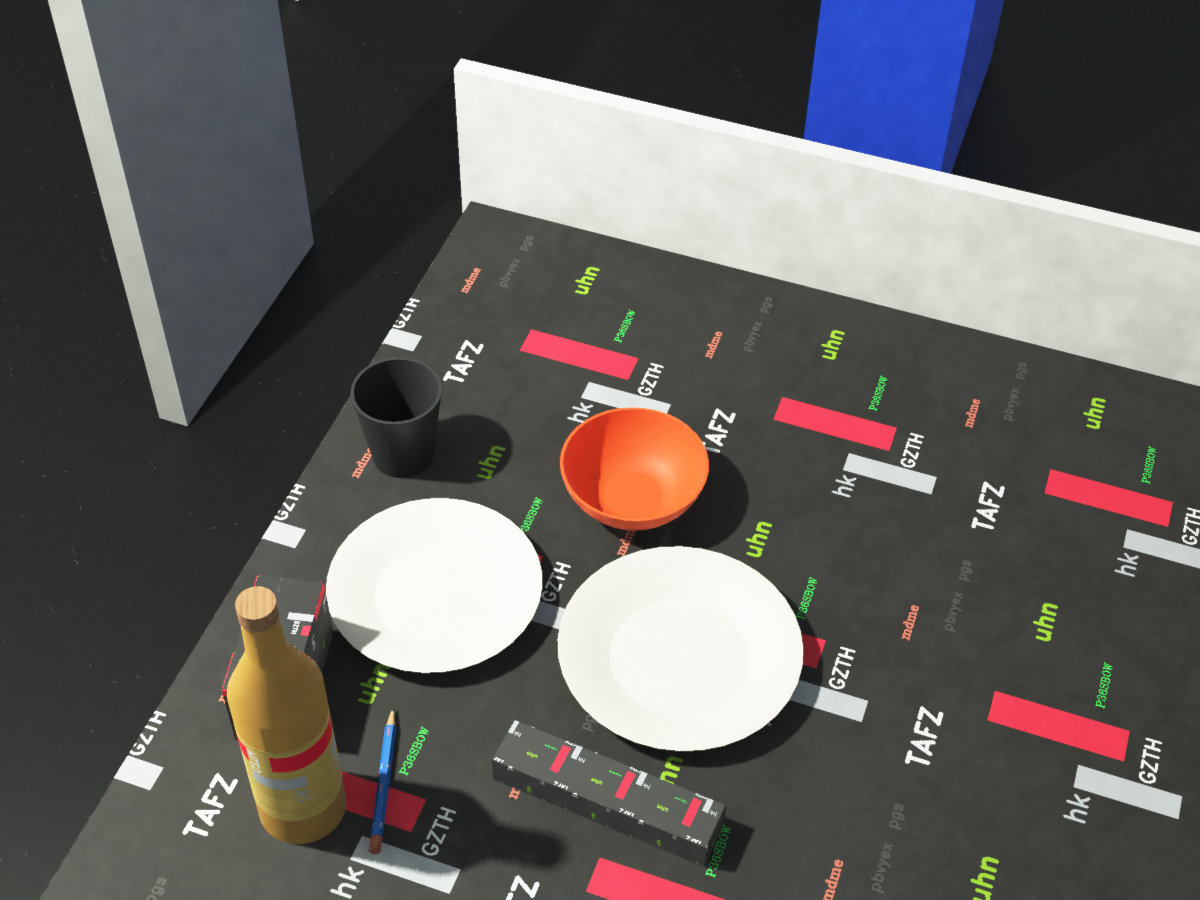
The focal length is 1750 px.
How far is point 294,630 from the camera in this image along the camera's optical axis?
5.074ft

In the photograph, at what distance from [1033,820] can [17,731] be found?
5.457 ft

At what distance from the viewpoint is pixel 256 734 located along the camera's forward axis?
4.494 ft

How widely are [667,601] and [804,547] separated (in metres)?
0.153

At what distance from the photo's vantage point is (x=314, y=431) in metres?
3.014

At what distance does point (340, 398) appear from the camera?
3.065m

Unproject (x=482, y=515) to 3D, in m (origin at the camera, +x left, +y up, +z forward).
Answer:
(0.115, -0.064, 1.712)

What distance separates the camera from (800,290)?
1.953 metres

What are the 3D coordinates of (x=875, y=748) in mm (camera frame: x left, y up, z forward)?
(-247, -268, 1570)

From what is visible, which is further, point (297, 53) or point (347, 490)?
point (297, 53)

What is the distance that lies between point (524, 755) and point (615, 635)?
171 mm

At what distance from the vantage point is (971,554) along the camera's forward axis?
1.715m

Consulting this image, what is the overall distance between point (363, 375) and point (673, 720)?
46.3 cm

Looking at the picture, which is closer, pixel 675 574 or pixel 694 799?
pixel 694 799

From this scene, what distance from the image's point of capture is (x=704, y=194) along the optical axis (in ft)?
6.272

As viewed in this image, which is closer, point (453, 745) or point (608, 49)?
point (453, 745)

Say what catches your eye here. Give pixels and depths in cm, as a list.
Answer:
- plate (680, 648): 163.3 cm
- pencil (383, 785): 152.8 cm

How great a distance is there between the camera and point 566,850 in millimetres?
1501
